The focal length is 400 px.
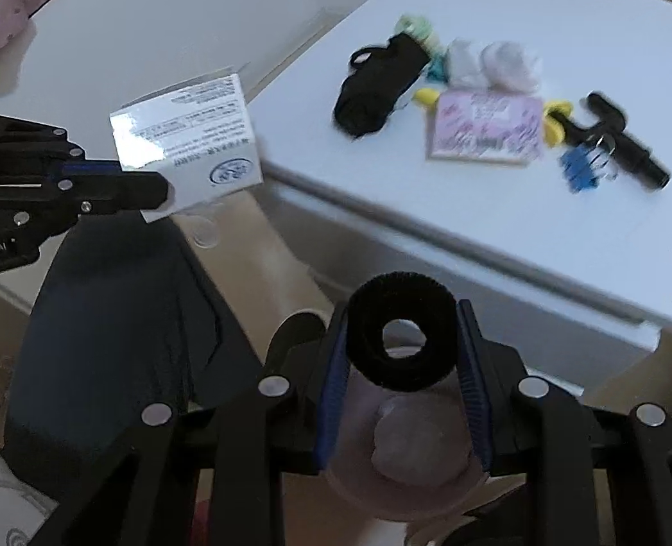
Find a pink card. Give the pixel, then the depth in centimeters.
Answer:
(487, 126), 20.0 centimeters

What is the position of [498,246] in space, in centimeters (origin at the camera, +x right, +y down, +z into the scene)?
(8.3, -1.3, 19.0)

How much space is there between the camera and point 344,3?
116.1cm

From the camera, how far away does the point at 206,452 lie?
2.93 inches

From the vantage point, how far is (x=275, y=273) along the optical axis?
33.13 inches

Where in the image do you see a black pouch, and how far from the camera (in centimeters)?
(377, 89), 22.7 centimeters

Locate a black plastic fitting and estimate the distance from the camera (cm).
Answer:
(617,140), 17.8 cm

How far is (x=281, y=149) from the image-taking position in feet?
0.882

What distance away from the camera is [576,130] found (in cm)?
19.1

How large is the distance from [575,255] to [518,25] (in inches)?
9.20

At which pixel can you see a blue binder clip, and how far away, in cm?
[583,169], 18.3 cm

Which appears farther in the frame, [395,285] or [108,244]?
[108,244]

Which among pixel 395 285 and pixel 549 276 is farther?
pixel 549 276

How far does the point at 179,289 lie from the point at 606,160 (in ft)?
1.062

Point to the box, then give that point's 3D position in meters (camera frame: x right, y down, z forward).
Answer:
(188,135), at (-0.069, -0.059, 0.163)

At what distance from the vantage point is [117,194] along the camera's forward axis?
151 mm

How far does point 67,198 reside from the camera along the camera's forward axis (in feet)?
0.449

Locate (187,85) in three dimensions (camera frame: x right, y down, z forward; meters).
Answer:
(-0.072, -0.083, 0.160)

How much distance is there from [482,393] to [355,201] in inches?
6.81

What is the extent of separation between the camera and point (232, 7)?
1.005 metres

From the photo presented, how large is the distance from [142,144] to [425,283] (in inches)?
5.38

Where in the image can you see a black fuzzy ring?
(402, 340)

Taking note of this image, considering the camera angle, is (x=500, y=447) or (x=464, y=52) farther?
(x=464, y=52)
